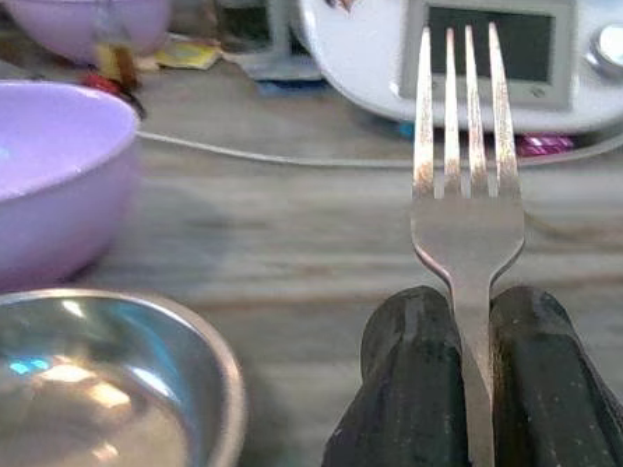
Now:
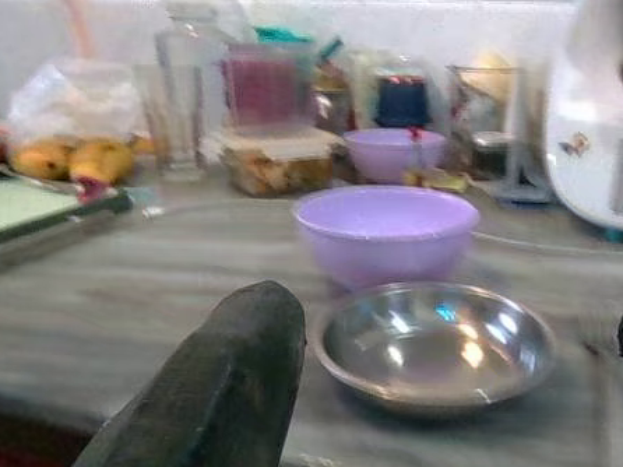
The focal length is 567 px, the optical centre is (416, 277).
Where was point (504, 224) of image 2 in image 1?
[256, 122]
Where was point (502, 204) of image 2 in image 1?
[261, 89]
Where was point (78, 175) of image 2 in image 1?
out of view
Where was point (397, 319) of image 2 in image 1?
out of view
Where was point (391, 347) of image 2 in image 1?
out of view
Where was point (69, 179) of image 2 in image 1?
out of view
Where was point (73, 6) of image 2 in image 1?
out of view
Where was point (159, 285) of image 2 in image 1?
out of view
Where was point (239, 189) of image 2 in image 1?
out of view
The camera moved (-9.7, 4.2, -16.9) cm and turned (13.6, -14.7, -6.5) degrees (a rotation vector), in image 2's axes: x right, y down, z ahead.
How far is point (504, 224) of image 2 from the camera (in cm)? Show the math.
In image 1: (256, 122)
Lens distortion: small
Corrected for the turn = (256, 122) rotated by (-13.6, 14.7, 6.5) degrees = (419, 256)
Parallax in x = 419 - 504 = -85 px
Pixels from centre = 419 - 416 = 3 px
Depth = (focal length * move right - pixels from centre * move ahead) / parallax = (567 * (-9.7) - 3 * (-16.9)) / (-85) = (-5499.9 - (-50.7)) / (-85) = -5449.2 / (-85) = 64.1 cm
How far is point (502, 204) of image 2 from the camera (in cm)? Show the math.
In image 1: (261, 89)
Lens distortion: small
Corrected for the turn = (261, 89) rotated by (-13.6, 14.7, 6.5) degrees = (427, 227)
Parallax in x = 427 - 502 = -75 px
Pixels from centre = 427 - 416 = 11 px
Depth = (focal length * move right - pixels from centre * move ahead) / parallax = (567 * (-9.7) - 11 * (-16.9)) / (-75) = (-5499.9 - (-185.9)) / (-75) = -5314 / (-75) = 70.9 cm
